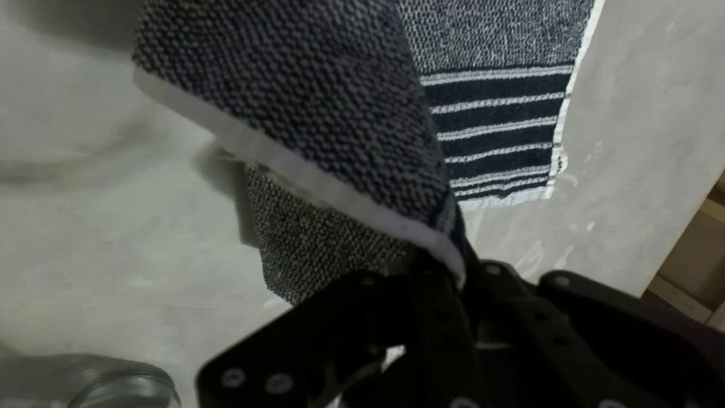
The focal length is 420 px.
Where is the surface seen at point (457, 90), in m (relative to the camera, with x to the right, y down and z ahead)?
(0.066, -0.080, 0.287)

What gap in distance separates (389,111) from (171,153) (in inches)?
6.38

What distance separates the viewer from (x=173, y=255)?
0.884ft

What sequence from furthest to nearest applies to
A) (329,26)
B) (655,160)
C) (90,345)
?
(655,160) → (90,345) → (329,26)

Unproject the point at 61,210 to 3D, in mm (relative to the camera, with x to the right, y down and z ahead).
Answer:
(-163, 2, 225)

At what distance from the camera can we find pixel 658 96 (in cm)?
39.5

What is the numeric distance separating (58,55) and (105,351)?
200 mm

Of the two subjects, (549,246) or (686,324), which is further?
(549,246)

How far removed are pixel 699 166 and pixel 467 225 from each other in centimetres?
33.8

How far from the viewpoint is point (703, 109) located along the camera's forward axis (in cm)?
43.6

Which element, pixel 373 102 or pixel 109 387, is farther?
pixel 109 387

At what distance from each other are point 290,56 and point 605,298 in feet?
0.35

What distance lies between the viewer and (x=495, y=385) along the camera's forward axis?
3.32 inches

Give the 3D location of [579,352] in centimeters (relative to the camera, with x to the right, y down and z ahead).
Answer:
(4.4, 3.0, 8.4)

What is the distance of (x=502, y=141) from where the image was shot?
332 millimetres

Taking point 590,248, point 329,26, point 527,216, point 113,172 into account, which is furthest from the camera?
point 590,248

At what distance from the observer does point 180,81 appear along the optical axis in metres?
0.11

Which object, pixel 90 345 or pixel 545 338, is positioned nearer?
pixel 545 338

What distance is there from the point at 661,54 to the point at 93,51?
1.405 ft

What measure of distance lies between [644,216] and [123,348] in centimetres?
56.2

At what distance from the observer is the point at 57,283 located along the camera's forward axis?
24.9cm

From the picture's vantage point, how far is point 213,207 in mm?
263

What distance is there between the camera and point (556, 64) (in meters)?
0.31
